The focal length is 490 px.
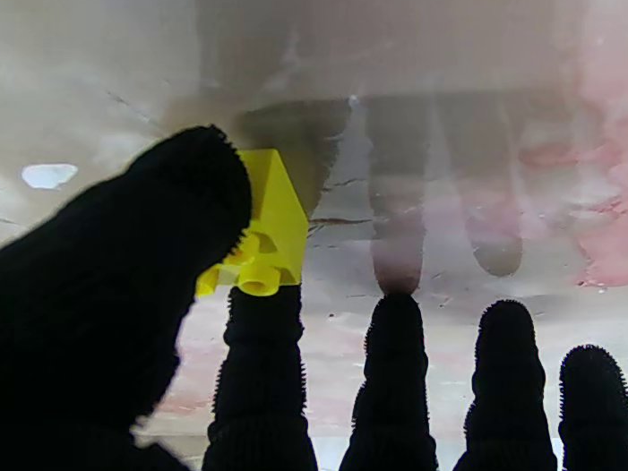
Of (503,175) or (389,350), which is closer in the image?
(503,175)

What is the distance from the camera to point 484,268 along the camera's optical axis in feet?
0.51

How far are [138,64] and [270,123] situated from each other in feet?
0.09

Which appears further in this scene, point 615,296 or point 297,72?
point 615,296

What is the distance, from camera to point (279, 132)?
0.362 feet

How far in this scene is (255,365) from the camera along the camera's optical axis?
13.3 cm

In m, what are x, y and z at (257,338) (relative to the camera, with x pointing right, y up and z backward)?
(-0.015, -0.028, -0.137)

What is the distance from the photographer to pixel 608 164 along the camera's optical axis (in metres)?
0.11

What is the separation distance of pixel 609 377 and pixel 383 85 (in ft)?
0.36

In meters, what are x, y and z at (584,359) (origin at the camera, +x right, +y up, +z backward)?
(0.081, -0.037, -0.139)

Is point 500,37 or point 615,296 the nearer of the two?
point 500,37

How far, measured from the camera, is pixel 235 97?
10.3cm

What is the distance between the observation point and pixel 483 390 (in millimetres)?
143

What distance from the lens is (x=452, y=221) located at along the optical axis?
0.13m

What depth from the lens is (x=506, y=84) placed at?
3.64 inches

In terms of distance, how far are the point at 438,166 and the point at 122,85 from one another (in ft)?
0.23

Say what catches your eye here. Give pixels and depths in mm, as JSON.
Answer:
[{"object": "yellow brick", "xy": [263, 230], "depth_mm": 111}]

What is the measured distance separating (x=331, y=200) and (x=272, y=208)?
0.077 feet
